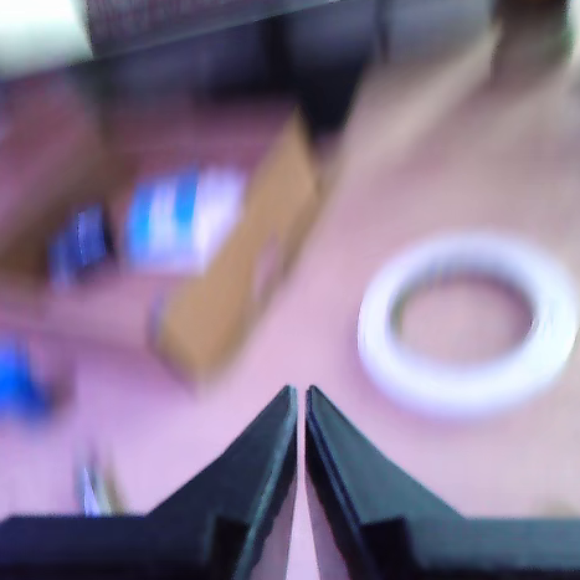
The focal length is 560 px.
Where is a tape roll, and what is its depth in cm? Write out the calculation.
Position in the image: (427, 386)
Opposite edges: (358, 326), (578, 326)
Size in pixels = 578 - 358 = 220 px
Physical size ≈ 11.6 cm
Distance from the camera = focal length × physical size / size in pixels = 560 × 11.6 / 220 = 29.5 cm
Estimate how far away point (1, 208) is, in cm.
44.5
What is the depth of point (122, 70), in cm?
70.7
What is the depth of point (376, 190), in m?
0.426
